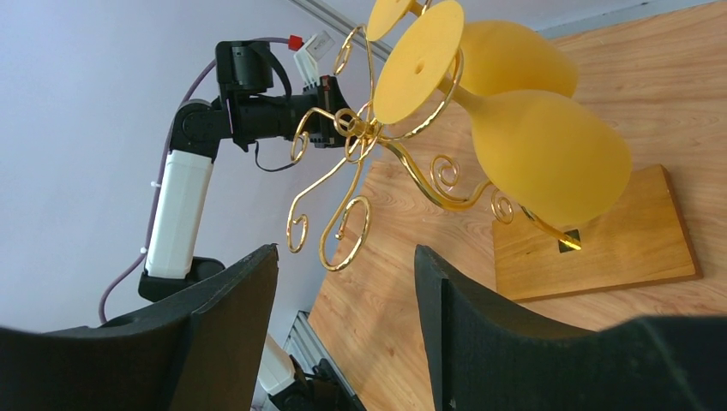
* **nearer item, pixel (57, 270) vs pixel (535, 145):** Pixel (535, 145)
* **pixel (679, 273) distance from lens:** 336 millimeters
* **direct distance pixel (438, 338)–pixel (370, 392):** 631 millimeters
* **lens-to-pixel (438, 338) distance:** 104 millimeters
